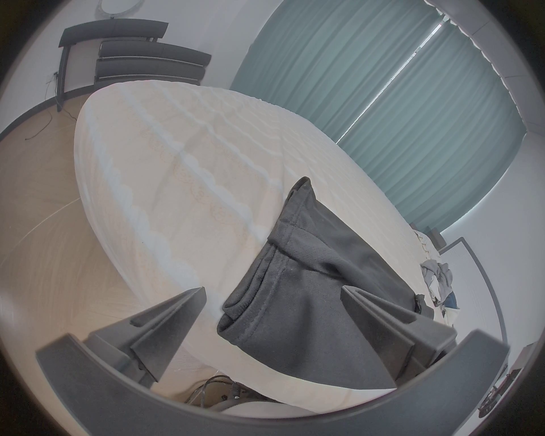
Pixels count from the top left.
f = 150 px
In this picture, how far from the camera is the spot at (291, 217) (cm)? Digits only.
16.5

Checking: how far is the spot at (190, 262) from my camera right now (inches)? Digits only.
3.8

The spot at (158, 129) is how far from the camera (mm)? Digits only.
141

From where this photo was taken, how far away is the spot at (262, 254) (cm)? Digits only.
12.8

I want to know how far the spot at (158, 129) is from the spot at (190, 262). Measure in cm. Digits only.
17.5

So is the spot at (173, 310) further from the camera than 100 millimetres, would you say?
no

